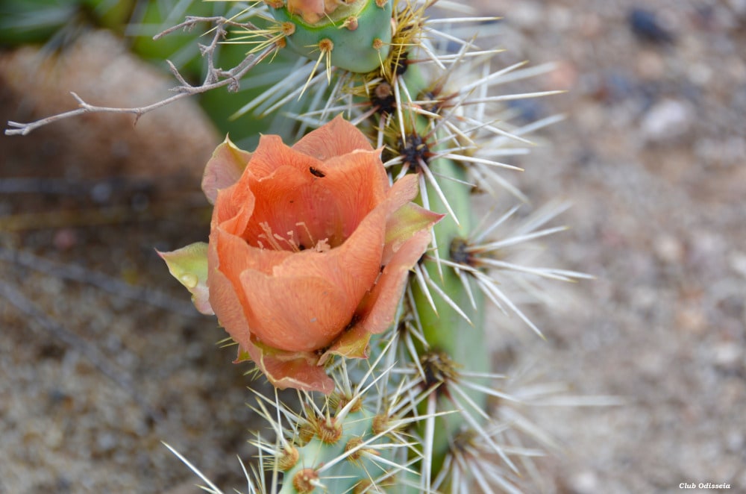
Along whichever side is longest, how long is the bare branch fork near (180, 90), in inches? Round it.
around 3 inches
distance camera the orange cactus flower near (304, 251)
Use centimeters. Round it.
around 26 centimeters
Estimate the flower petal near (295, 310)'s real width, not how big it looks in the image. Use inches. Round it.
around 1 inch
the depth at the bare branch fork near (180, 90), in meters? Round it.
around 0.26 meters
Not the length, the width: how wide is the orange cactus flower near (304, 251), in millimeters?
around 61 millimeters
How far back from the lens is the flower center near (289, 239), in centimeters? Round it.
around 28 centimeters
